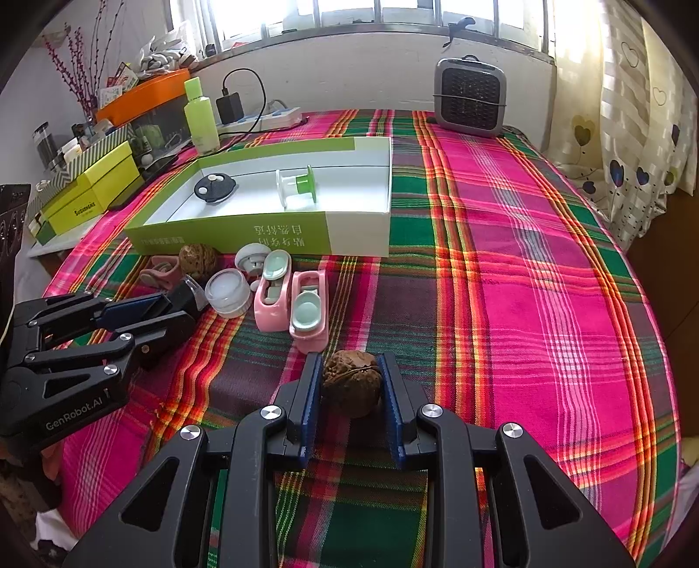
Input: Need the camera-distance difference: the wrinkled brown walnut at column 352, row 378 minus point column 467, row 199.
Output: Roughly -11.6 centimetres.
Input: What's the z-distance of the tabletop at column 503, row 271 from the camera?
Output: Roughly 15.9 centimetres.
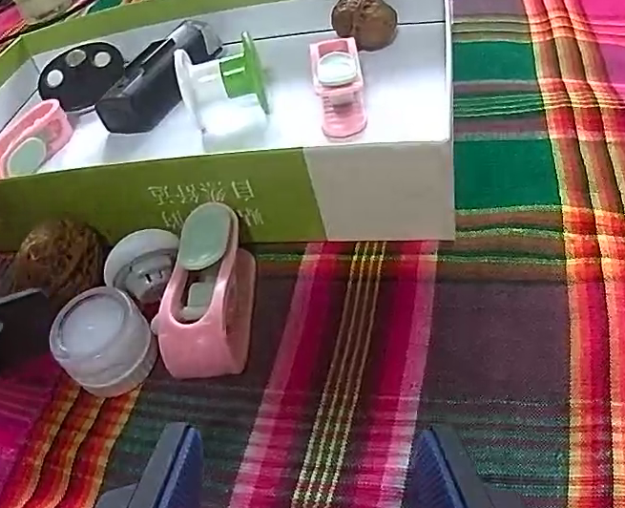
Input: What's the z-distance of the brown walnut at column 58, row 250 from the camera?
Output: Roughly 16.9 centimetres.
